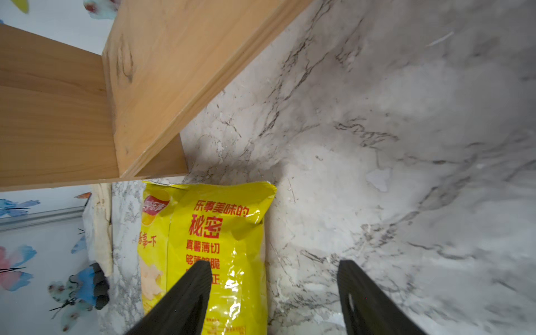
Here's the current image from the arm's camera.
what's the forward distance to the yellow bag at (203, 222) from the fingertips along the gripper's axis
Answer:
57 millimetres
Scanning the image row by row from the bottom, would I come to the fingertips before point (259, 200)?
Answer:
yes
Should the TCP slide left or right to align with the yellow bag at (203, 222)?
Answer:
left
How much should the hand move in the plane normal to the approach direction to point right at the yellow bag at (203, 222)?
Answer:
left: 55 millimetres and down: 21 millimetres
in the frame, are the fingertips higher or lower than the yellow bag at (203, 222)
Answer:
lower
